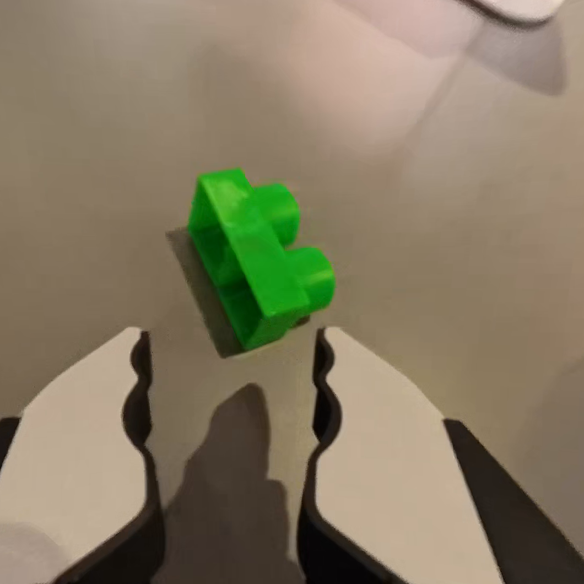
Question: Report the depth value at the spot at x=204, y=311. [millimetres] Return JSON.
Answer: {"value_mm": 186}

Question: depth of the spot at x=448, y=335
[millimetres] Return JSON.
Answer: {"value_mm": 208}

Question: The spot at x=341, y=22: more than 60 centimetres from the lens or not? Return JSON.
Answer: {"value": false}

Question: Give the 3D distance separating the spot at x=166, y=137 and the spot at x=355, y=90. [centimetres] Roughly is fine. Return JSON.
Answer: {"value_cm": 11}

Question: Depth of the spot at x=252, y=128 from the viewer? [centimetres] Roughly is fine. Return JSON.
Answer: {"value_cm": 24}

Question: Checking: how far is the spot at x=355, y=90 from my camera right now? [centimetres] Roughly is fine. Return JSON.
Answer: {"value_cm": 27}

